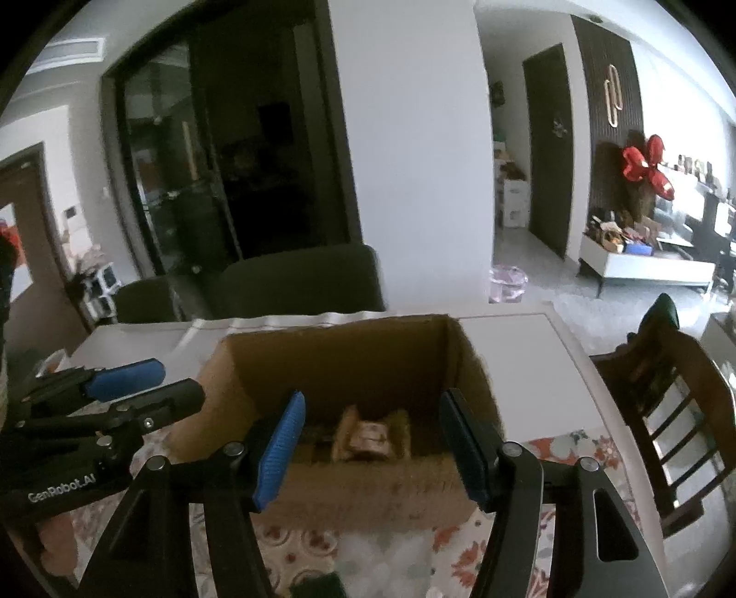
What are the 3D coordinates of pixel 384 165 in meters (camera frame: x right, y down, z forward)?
(0.048, -0.626, 1.056)

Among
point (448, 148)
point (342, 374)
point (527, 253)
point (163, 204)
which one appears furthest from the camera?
point (527, 253)

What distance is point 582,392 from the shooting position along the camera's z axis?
12.16 inches

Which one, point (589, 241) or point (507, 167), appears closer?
point (589, 241)

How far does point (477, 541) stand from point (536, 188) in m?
3.33

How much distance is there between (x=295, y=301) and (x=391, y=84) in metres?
0.96

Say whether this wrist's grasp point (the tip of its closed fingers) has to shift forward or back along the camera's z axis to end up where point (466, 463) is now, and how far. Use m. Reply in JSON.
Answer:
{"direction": "back", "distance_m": 0.055}

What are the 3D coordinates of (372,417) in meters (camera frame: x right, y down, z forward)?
(0.000, 0.117, 0.317)

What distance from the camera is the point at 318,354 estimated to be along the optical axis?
0.27 meters

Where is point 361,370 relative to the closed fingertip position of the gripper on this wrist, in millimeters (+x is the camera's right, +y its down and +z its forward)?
(-12, 18, 153)

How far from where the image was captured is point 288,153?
1227 millimetres

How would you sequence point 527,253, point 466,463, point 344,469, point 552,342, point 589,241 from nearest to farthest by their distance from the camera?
point 466,463 < point 344,469 < point 552,342 < point 589,241 < point 527,253

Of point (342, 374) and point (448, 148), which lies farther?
point (448, 148)

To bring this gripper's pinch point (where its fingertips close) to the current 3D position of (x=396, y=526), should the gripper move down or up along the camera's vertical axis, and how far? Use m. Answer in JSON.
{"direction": "down", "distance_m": 0.147}

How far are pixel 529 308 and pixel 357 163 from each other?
919 millimetres

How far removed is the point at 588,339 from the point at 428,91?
160.1cm

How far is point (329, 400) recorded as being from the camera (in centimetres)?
30.4

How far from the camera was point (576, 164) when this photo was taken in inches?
65.45

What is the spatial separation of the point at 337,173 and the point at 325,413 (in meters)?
1.17

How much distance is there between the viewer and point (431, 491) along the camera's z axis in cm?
14.6

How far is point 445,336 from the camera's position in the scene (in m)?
0.26

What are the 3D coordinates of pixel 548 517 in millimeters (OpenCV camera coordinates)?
(179, 205, 192)

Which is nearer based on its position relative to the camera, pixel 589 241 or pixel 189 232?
pixel 189 232

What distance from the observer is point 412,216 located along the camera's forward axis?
3.862ft

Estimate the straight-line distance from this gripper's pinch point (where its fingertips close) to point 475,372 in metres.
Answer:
0.10

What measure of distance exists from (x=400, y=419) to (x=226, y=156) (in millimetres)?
1531

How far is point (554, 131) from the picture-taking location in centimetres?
187.6
